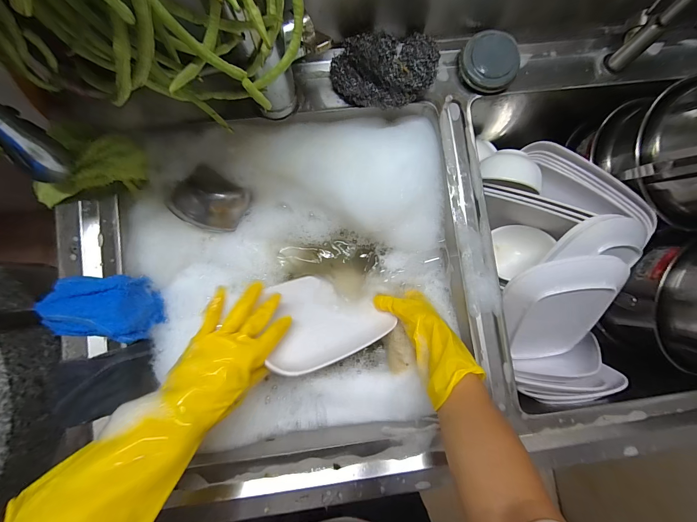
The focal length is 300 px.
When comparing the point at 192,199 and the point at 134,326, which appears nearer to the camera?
the point at 134,326

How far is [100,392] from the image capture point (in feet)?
1.21

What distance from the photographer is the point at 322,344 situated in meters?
0.42

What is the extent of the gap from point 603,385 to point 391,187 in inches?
15.72

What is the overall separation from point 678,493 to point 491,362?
847 millimetres

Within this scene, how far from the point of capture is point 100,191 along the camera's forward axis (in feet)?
1.29

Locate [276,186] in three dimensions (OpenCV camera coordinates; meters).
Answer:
(-0.111, -0.114, 0.454)

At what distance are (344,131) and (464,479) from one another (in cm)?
44.0

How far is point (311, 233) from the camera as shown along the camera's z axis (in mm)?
482

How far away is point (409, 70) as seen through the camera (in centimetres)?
38.3

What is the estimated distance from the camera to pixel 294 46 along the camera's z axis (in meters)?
0.25

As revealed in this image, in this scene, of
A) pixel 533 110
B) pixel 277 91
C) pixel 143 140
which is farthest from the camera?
pixel 533 110

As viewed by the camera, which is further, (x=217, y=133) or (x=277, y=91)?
(x=217, y=133)

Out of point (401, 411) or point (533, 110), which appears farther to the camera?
point (533, 110)

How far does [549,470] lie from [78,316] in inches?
63.33

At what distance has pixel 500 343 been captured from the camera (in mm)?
399

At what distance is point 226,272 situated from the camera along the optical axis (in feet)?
1.48

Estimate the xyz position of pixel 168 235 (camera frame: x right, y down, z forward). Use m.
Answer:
(-0.264, -0.037, 0.433)

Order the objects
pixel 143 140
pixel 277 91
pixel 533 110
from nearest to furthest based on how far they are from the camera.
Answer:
pixel 277 91
pixel 143 140
pixel 533 110

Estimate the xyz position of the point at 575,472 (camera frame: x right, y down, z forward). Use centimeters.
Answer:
(79.4, 74.3, 103.5)

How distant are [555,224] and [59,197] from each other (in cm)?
69.2

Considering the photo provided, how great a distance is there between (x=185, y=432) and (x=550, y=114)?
0.82m

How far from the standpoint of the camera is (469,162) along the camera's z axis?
0.41 meters
